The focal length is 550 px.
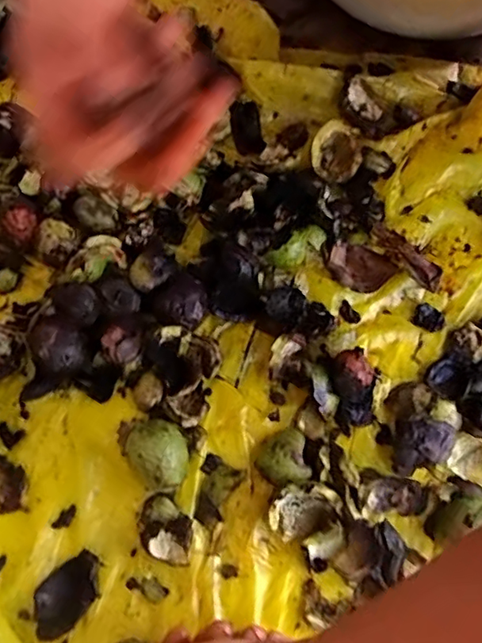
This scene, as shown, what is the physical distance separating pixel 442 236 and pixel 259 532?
286 millimetres

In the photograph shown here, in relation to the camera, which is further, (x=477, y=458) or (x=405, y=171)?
(x=405, y=171)

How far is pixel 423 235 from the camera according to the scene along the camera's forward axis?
1.550 ft

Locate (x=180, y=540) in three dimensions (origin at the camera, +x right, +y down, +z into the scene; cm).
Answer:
(-4.2, 15.0, 37.6)

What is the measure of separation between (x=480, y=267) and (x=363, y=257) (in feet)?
0.30

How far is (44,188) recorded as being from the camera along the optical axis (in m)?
0.47

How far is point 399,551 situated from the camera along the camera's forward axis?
370 mm

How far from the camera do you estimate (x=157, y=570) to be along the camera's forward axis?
1.251ft

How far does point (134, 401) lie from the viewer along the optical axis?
1.406ft

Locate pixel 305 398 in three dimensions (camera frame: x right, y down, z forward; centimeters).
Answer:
(4.9, 5.9, 42.2)

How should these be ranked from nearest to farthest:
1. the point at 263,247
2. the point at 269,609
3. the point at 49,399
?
the point at 269,609, the point at 49,399, the point at 263,247

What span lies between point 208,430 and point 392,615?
8.84 inches

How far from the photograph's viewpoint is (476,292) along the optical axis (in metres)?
0.45

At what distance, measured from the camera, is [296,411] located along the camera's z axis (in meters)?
0.42

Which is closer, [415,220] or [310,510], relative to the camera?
[310,510]

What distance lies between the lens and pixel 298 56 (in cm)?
56.2

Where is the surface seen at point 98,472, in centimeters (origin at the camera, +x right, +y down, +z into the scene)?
(-10.5, 11.2, 40.5)

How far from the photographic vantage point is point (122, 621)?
1.216ft

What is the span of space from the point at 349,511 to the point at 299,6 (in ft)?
1.72

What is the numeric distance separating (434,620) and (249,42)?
1.720 feet

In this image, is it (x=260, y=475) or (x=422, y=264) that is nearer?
(x=260, y=475)

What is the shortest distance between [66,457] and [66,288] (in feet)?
0.42

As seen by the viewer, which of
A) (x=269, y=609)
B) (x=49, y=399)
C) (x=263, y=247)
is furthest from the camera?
(x=263, y=247)
